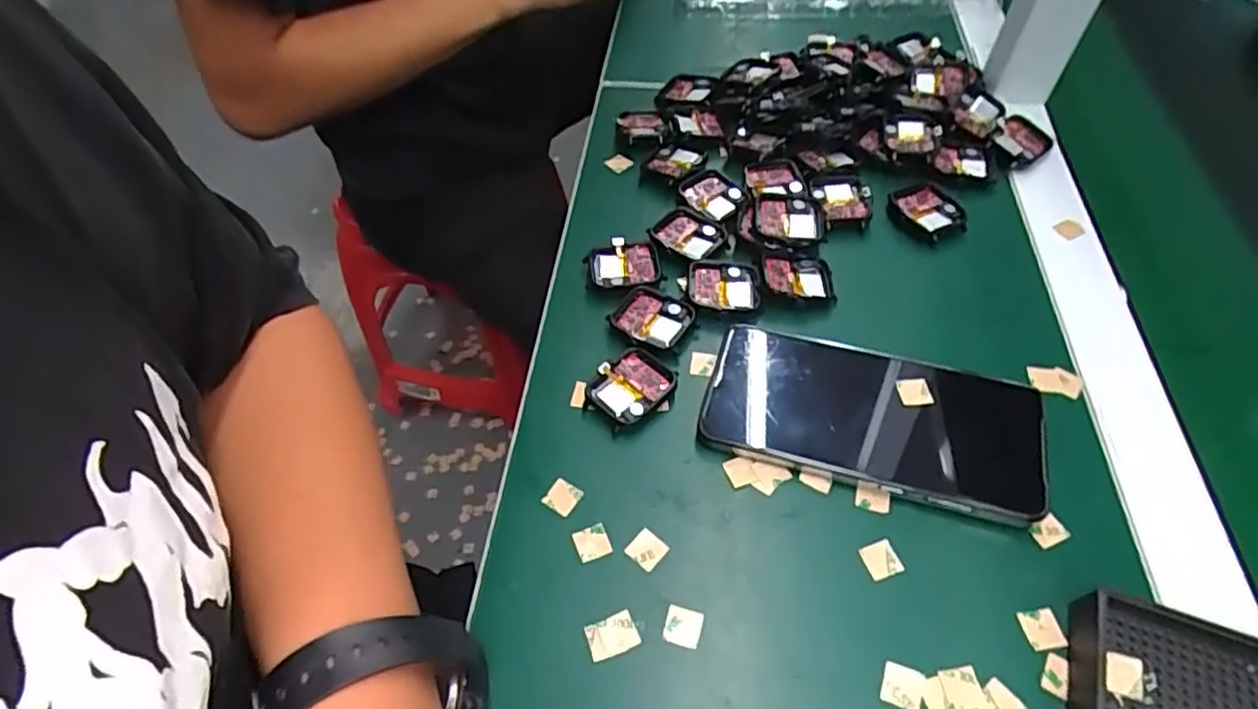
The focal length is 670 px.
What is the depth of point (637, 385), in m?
0.356
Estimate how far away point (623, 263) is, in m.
0.406
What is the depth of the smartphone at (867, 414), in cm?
34.2
